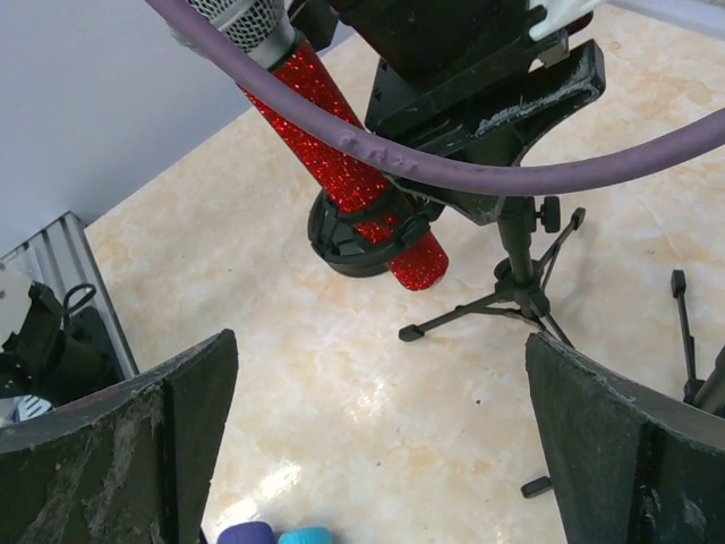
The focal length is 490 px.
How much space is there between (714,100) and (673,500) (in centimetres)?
53.9

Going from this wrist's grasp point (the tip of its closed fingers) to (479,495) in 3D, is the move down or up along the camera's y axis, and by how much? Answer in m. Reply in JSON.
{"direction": "down", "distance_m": 0.142}

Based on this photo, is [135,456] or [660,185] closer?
[135,456]

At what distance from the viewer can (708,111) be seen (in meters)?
0.459

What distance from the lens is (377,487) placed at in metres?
0.380

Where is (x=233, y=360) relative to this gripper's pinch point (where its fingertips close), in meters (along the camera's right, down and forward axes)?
(-0.044, 0.005, 0.000)

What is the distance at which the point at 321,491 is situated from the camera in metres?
0.394

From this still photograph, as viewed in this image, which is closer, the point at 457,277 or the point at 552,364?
the point at 552,364

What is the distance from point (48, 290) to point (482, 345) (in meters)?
0.393

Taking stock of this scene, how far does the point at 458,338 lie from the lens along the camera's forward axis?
1.389 ft

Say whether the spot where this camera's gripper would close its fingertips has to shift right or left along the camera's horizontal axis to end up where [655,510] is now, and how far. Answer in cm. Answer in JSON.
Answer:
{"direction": "right", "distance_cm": 4.1}

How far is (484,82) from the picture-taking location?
0.177 meters

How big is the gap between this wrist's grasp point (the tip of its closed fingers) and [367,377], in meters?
0.294

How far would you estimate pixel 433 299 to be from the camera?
453 mm

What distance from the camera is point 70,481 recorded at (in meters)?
0.073

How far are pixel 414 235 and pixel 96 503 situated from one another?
226 mm

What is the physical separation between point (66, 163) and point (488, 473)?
2.203 ft

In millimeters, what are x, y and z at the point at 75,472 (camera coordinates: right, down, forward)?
(-42, 29, 74)

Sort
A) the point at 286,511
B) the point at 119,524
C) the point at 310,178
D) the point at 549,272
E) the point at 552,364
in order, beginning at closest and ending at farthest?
the point at 119,524, the point at 552,364, the point at 286,511, the point at 549,272, the point at 310,178

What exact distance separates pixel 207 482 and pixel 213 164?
612mm

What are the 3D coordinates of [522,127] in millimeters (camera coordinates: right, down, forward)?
(64, -58, 193)

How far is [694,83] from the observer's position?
1.584 feet

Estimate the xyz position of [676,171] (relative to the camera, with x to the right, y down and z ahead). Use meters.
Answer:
(0.294, -0.094, 0.436)

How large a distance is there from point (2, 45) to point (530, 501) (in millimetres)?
720

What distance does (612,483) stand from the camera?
0.089 m

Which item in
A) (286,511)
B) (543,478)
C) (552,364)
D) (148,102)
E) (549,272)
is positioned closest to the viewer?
(552,364)

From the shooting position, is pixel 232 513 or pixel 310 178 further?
pixel 310 178
